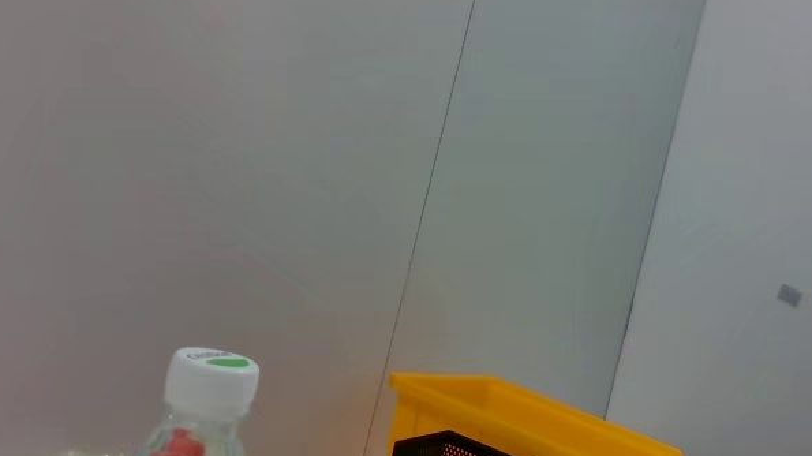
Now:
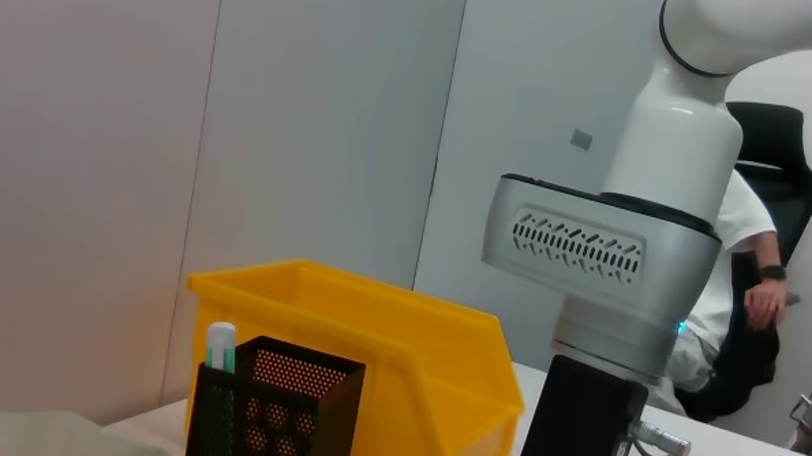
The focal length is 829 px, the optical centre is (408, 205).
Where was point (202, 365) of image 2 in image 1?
[396, 444]
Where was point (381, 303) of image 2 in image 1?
[564, 425]
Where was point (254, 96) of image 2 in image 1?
[462, 223]
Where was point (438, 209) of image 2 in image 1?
[632, 352]
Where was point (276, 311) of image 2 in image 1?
[465, 413]
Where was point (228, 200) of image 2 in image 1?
[431, 313]
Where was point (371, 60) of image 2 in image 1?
[572, 201]
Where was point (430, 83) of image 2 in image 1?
[629, 227]
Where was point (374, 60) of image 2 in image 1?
[574, 201]
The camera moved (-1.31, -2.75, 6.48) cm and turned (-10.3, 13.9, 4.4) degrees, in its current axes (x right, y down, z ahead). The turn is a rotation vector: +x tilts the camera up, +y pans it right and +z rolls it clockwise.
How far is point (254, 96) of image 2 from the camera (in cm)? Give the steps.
In image 1: (462, 223)
Lens distortion: small
Without the rotation = (462, 223) rotated by (10.3, -13.9, -4.4) degrees = (254, 75)
Shift in y = 75 - 96 = -21 px
Pixels from centre = 75 - 205 = -130 px
Depth = (focal length · move down - pixels from centre · move ahead) / shift = (829 · (-2.75) - (-130) · 6.48) / (-21) = (-2279.75 - (-842.4)) / (-21) = -1437.35 / (-21) = 68.4 cm
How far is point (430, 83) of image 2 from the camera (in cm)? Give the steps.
In image 1: (629, 227)
Lens distortion: small
Without the rotation = (629, 227) rotated by (10.3, -13.9, -4.4) degrees = (419, 69)
Shift in y = 69 - 83 = -14 px
Pixels from centre = 69 - 205 = -136 px
Depth = (focal length · move down - pixels from centre · move ahead) / shift = (829 · (-2.75) - (-136) · 6.48) / (-14) = (-2279.75 - (-881.28)) / (-14) = -1398.47 / (-14) = 99.9 cm
